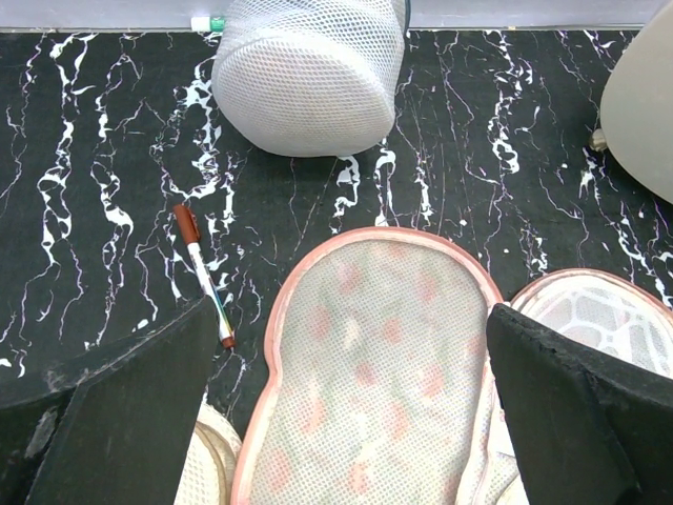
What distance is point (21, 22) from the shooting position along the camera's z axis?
520 mm

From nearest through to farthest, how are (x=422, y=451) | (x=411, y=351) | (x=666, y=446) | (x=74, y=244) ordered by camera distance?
(x=666, y=446) → (x=422, y=451) → (x=411, y=351) → (x=74, y=244)

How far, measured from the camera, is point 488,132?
0.480 metres

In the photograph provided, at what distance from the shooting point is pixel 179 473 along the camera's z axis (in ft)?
0.402

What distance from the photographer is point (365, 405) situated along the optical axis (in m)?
0.367

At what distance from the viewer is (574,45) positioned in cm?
53.4

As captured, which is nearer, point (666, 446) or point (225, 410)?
point (666, 446)

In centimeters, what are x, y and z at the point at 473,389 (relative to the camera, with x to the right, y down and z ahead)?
(11.4, 11.4, 37.1)

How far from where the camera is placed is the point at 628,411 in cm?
6.8

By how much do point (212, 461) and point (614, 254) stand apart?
40.0cm

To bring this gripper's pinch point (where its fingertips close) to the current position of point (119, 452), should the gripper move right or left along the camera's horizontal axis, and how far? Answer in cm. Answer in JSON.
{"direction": "left", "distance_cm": 4.8}

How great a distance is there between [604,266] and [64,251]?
497 millimetres

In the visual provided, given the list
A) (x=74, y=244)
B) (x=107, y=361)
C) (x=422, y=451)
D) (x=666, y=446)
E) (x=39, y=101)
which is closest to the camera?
(x=666, y=446)

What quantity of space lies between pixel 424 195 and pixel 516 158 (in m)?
0.112

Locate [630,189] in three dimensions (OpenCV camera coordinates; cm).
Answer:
(30.7, -6.5, 45.8)

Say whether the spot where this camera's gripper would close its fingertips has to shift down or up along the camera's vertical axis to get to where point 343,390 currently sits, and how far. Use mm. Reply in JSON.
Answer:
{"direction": "down", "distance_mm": 93}

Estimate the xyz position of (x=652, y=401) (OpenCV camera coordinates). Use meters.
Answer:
(0.048, 0.023, 0.066)

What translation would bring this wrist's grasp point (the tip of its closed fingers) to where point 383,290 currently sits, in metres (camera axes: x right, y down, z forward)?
(0.037, 0.014, 0.254)

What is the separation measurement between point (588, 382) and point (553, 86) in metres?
0.518

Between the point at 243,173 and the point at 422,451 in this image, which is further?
the point at 243,173

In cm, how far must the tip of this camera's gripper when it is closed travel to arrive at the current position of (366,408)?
24.3

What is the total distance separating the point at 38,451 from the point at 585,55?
63.2 centimetres

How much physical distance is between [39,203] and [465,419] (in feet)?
1.391

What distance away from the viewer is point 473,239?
0.429 metres

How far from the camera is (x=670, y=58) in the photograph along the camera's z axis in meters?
0.342

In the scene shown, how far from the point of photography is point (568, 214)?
44.4 cm
